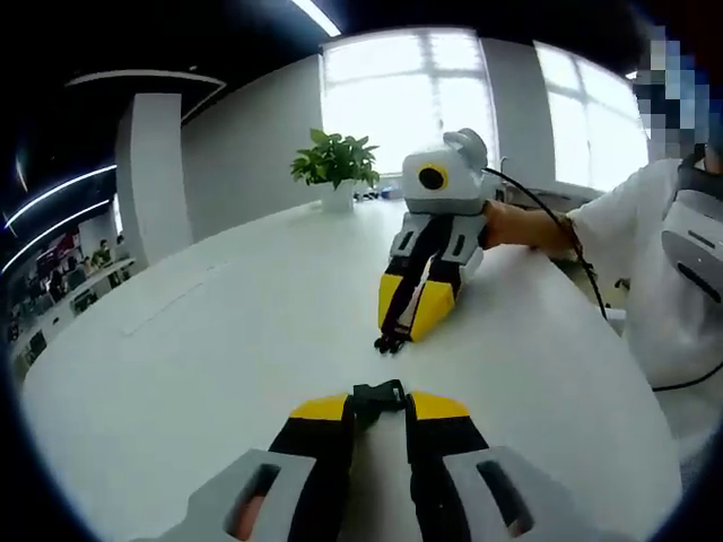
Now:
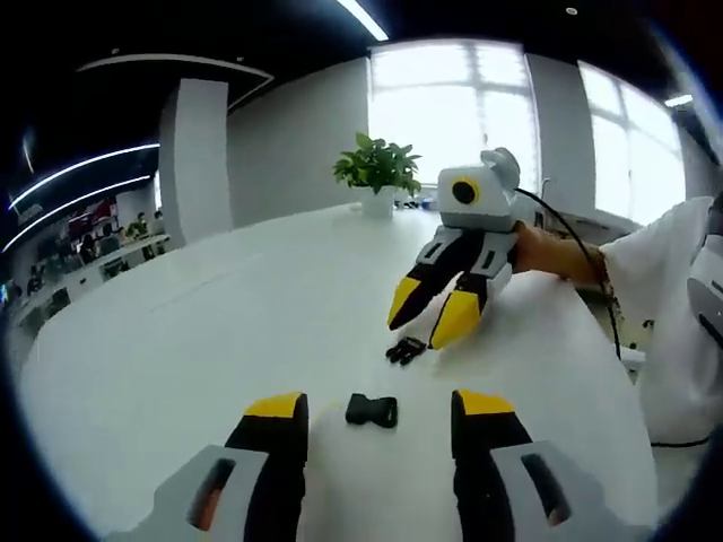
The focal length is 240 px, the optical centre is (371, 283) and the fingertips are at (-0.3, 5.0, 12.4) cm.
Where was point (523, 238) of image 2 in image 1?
[491, 218]
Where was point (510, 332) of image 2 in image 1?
[484, 307]
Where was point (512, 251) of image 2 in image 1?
[482, 233]
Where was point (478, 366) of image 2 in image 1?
[461, 344]
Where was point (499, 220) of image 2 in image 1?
[469, 203]
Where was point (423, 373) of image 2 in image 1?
[413, 357]
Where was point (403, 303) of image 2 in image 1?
[390, 302]
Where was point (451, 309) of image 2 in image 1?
[427, 299]
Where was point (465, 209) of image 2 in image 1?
[434, 195]
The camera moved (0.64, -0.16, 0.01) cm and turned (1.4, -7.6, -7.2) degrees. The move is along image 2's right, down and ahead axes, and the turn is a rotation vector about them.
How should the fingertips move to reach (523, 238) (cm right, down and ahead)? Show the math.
Match in image 1: (491, 218)
Lens distortion: too large to triangulate
Depth by eye ≈ 21.6 cm
Right of the camera ≈ 16.3 cm
Down from the camera ≈ -4.8 cm
From the fingertips = (right, down, depth) - fingertips = (16.3, -4.8, 21.6) - (-0.3, 5.0, 12.4) = (16.6, -9.8, 9.2) cm
Between the fingers? no
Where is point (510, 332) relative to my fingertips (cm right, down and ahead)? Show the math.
Match in image 1: (484, 307)
Lens distortion: too large to triangulate
Depth by eye ≈ 20.2 cm
Right of the camera ≈ 13.5 cm
Down from the camera ≈ 4.8 cm
From the fingertips = (right, down, depth) - fingertips = (13.5, 4.8, 20.2) - (-0.3, 5.0, 12.4) = (13.8, -0.2, 7.8) cm
Between the fingers? no
